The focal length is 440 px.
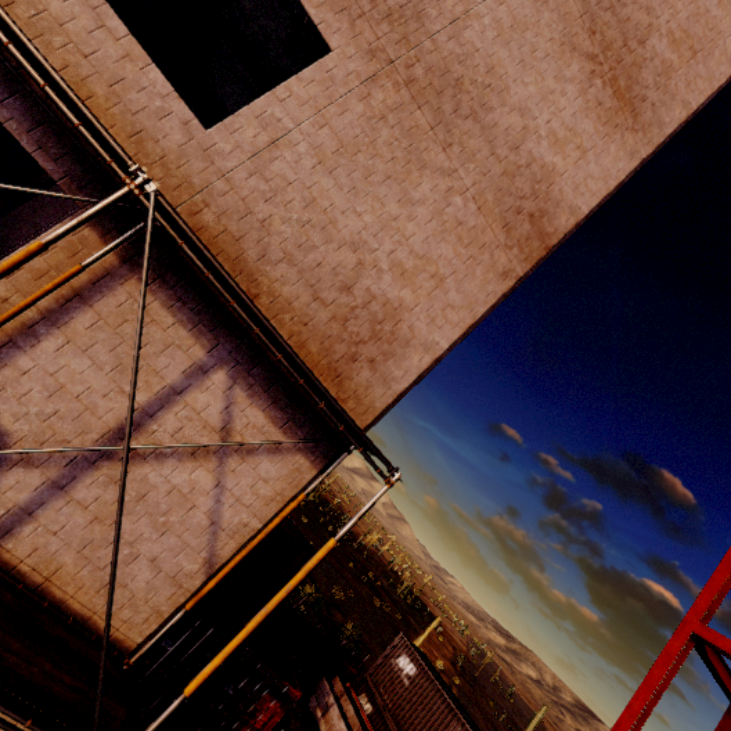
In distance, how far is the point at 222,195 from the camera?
597 centimetres

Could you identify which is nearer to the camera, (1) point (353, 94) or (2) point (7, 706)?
(2) point (7, 706)

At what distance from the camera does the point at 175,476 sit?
19.8ft

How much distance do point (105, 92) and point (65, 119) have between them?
0.57 metres

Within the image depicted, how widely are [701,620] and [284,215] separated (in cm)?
1409

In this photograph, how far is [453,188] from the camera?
7187 millimetres

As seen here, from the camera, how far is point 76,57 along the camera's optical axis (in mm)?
5309

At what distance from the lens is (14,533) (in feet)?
18.0

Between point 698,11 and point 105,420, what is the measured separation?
13.5 m

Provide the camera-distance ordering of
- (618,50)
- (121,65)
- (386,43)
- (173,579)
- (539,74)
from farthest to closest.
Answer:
(618,50), (539,74), (386,43), (173,579), (121,65)

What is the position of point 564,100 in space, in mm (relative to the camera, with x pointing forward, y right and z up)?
(7856, 3644, 4857)

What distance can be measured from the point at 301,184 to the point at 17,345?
398 cm

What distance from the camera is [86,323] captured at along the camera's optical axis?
219 inches

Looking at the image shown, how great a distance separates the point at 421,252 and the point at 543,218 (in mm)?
2640

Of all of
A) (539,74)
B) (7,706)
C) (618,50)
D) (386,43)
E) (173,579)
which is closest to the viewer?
(7,706)

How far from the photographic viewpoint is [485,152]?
24.1 feet

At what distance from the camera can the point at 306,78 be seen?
623 cm

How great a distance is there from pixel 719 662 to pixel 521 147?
14320 millimetres

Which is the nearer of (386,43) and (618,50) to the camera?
(386,43)

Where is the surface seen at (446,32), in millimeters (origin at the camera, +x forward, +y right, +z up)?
(6925, 1298, 5293)

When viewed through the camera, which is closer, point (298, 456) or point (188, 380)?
point (188, 380)

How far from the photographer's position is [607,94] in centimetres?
821

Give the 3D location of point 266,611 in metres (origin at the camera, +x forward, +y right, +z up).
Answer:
(4.82, -1.04, -2.61)
